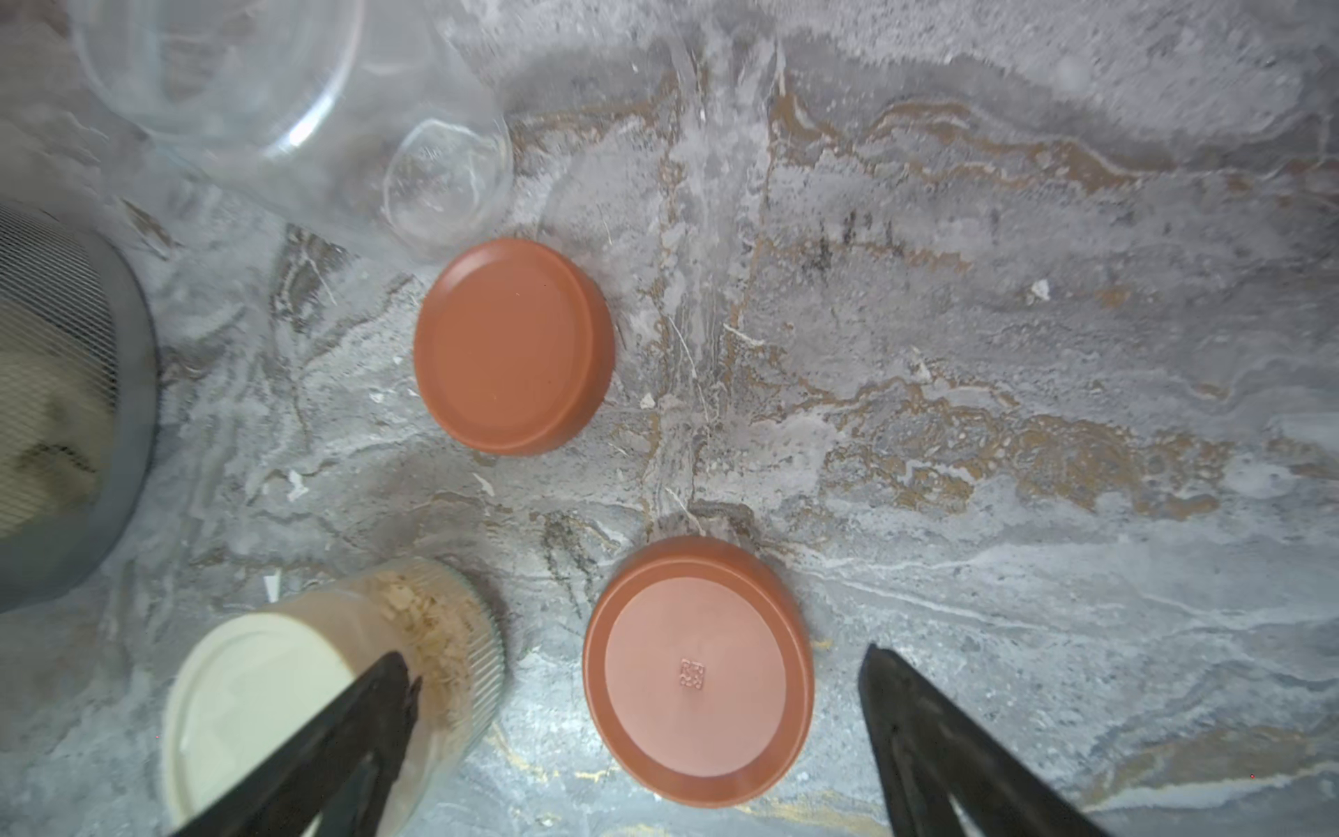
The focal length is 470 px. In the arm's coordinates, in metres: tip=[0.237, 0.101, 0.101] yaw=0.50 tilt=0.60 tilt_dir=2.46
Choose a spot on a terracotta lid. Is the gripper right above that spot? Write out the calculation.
Terracotta lid: pixel (694, 660)
Where the gripper would land: (697, 584)
Gap right in the image ≈ -0.001 m
Gap up in the image ≈ -0.025 m
Image right, in the arm's axes = (cos(yaw), sin(yaw)) = (cos(0.50), sin(0.50)) = (0.878, 0.479)
Image up, in the arm's axes = (-sin(yaw), cos(yaw)) = (-0.479, 0.878)
Move = gap right × image right + gap up × image up = -0.001 × (0.878, 0.479) + (-0.025) × (-0.479, 0.878) = (0.011, -0.022) m
New position = tip + move = (0.237, 0.101) + (0.011, -0.022) = (0.248, 0.079) m
Distance to move = √(0.011² + (-0.022)²) = 0.025 m
Lined up (within 0.02 m)? 0.025 ≥ 0.02, so no
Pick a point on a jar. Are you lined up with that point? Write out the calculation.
Jar: pixel (323, 106)
Where the gripper would land: (697, 584)
Gap right in the image ≈ -0.091 m
Gap up in the image ≈ 0.131 m
Image right, in the arm's axes = (cos(yaw), sin(yaw)) = (cos(0.50), sin(0.50)) = (0.878, 0.479)
Image up, in the arm's axes = (-sin(yaw), cos(yaw)) = (-0.479, 0.878)
Move = gap right × image right + gap up × image up = -0.091 × (0.878, 0.479) + 0.131 × (-0.479, 0.878) = (-0.143, 0.071) m
New position = tip + move = (0.237, 0.101) + (-0.143, 0.071) = (0.094, 0.172) m
Distance to move = √((-0.143)² + 0.071²) = 0.160 m
Lined up (within 0.02 m)? 0.160 ≥ 0.02, so no
